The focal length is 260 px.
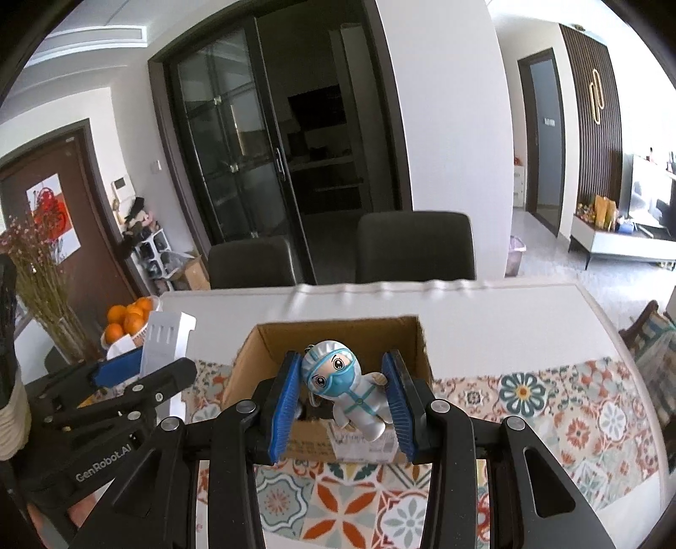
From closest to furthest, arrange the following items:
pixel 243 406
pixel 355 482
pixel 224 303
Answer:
pixel 243 406 → pixel 355 482 → pixel 224 303

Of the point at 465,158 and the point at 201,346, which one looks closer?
the point at 201,346

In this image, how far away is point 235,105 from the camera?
49.04 inches

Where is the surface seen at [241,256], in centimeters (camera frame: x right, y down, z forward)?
(-33.5, -11.6, 82.2)

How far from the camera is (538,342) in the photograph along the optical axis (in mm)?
405

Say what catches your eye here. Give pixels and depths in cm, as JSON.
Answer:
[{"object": "toy figurine", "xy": [344, 391], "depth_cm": 11.2}]

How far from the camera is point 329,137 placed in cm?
296.6

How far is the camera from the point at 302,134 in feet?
9.82

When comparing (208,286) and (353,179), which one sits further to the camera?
(353,179)

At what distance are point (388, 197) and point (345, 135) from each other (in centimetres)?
198.5

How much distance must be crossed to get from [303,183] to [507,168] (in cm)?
272.8

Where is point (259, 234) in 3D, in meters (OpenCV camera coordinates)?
(-0.597, -0.409, 1.802)

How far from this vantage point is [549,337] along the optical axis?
404 mm

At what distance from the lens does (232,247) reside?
32.70 inches

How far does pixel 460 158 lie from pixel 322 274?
145.4cm

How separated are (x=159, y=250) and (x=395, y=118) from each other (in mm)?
1939

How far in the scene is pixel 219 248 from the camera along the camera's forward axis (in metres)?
0.85

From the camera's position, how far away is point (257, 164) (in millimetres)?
1480
